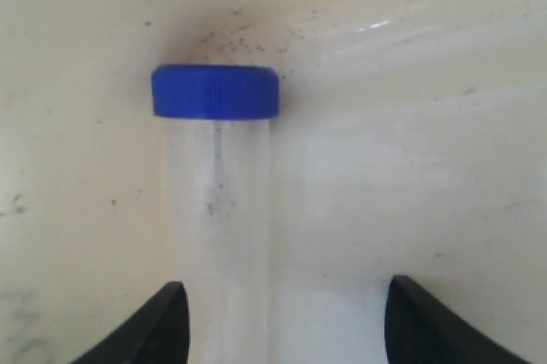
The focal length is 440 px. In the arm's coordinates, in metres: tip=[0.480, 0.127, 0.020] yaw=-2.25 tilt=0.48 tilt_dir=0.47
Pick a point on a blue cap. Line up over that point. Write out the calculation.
Blue cap: pixel (216, 93)
Going straight down, the gripper lands at: (306, 292)
Error right in the image: about -0.014 m
Error up in the image: about 0.057 m
Image right, in the arm's axes = (cos(yaw), sin(yaw)) = (cos(-2.25), sin(-2.25)) = (-0.628, -0.778)
Image up, in the arm's axes = (-sin(yaw), cos(yaw)) = (0.778, -0.628)
Move = error right * image right + error up * image up = -0.014 * (-0.628, -0.778) + 0.057 * (0.778, -0.628) = (0.053, -0.025) m
New position = tip + move = (0.480, 0.127) + (0.053, -0.025) = (0.533, 0.102) m
Length of the move = sqrt(0.053^2 + (-0.025)^2) = 0.059 m
Already lined up (within 0.02 m)? 0.059 >= 0.02, so no
